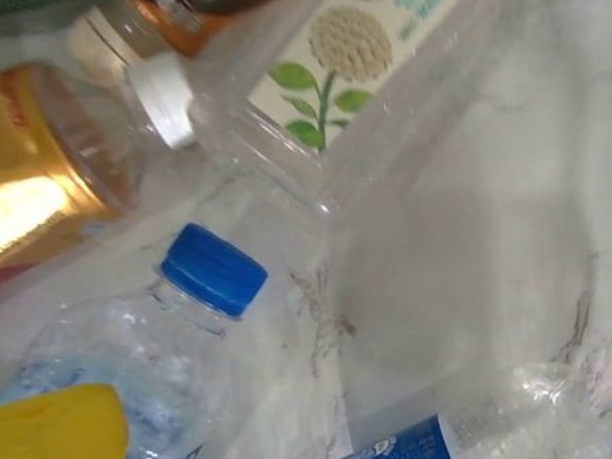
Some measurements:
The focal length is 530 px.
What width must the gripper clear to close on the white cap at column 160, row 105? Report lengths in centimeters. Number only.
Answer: 1.6
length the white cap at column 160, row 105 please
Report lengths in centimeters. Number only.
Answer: 2.9
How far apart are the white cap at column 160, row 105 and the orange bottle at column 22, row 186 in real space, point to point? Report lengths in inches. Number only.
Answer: 1.9
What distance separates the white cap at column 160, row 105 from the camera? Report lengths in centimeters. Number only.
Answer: 17.1
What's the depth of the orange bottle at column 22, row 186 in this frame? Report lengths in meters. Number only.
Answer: 0.155
